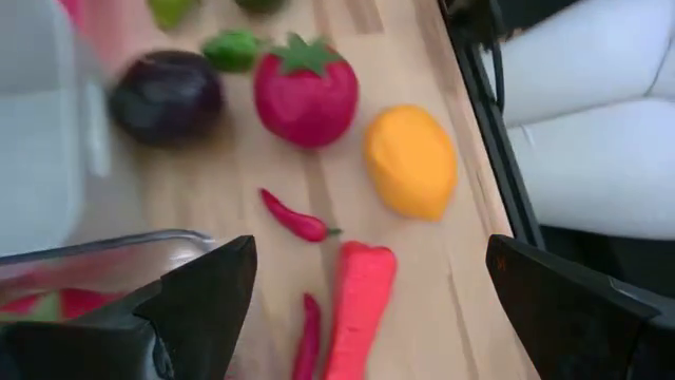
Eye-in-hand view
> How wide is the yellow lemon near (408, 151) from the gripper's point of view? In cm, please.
5.4 centimetres.
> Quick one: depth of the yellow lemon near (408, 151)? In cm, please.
20.4 centimetres.
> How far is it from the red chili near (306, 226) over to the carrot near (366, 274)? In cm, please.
5.2 centimetres.
